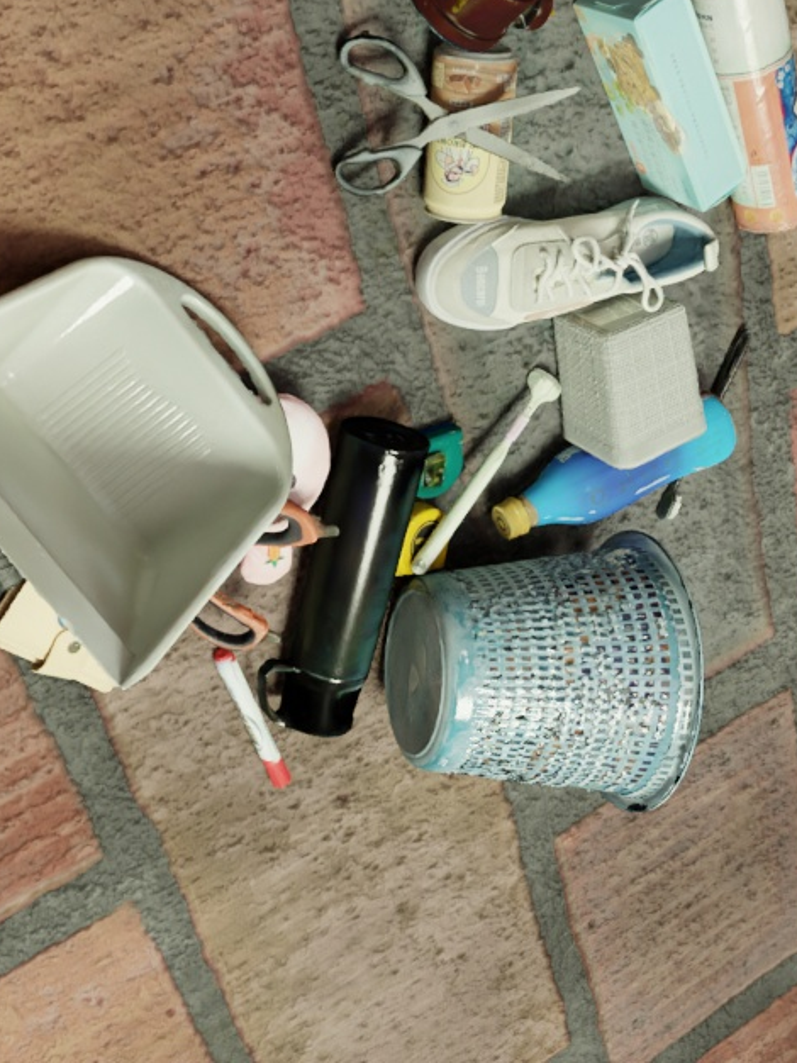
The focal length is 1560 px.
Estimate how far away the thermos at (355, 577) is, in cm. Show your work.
Edges: (393, 421), (296, 731)
True size parallel to the image plane ≈ 24.3 cm
Apparent size = √((393 − 296)² + (731 − 421)²) = 325 px
Distance from the camera = focal length × true size / apparent size = 1560 × 24.3 / 325 = 116.6 cm
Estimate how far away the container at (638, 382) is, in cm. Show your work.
Edges: (629, 296), (629, 468)
True size parallel to the image plane ≈ 13.6 cm
Apparent size = 468 − 296 = 172 px
Distance from the camera = focal length × true size / apparent size = 1560 × 13.6 / 172 = 123.3 cm
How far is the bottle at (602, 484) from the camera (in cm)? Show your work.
Edges: (491, 517), (735, 428)
True size parallel to the image plane ≈ 21.2 cm
Apparent size = √((735 − 491)² + (517 − 428)²) = 260 px
Distance from the camera = focal length × true size / apparent size = 1560 × 21.2 / 260 = 127.2 cm
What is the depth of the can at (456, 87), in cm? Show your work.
Edges: (472, 51), (458, 222)
True size parallel to the image plane ≈ 11.9 cm
Apparent size = √((472 − 458)² + (222 − 51)²) = 172 px
Distance from the camera = focal length × true size / apparent size = 1560 × 11.9 / 172 = 107.9 cm
